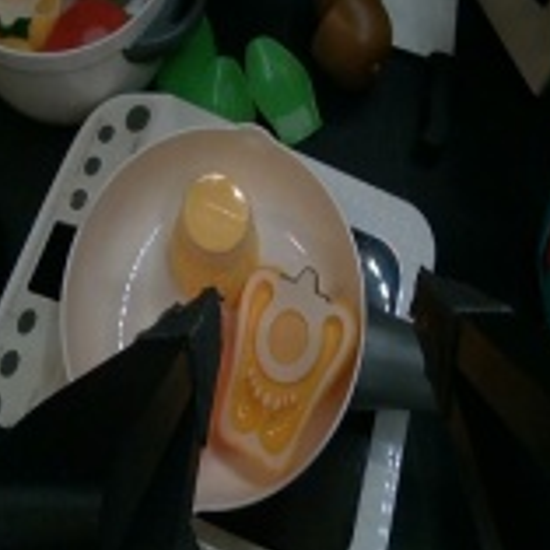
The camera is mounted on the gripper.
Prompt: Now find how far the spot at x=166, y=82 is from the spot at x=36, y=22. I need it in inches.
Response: 3

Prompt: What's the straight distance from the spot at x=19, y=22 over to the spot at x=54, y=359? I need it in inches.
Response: 6

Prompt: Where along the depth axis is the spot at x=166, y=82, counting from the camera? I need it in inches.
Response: 12

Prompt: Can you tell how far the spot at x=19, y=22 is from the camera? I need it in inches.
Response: 12

